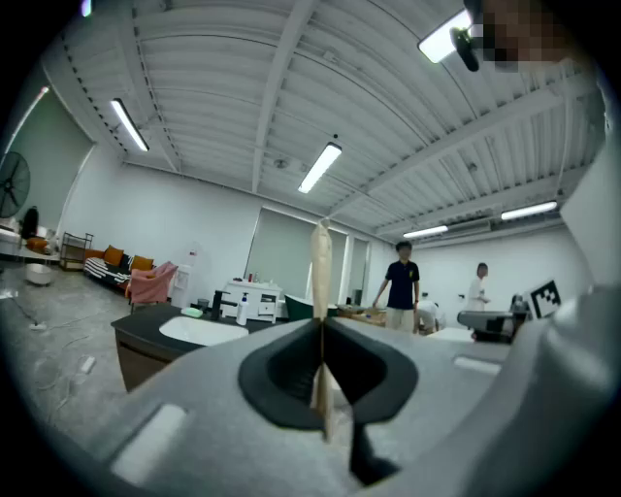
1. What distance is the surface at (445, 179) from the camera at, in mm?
The surface at (445, 179) sits about 1747 mm away.
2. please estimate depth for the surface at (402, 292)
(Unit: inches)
It's roughly 71.5 in from the lens.
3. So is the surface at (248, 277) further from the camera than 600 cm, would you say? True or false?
false
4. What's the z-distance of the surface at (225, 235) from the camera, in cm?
The depth is 274.8 cm.
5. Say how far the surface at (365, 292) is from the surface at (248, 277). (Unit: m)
That's roughly 3.124 m.
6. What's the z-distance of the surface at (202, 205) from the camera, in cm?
The depth is 256.7 cm.
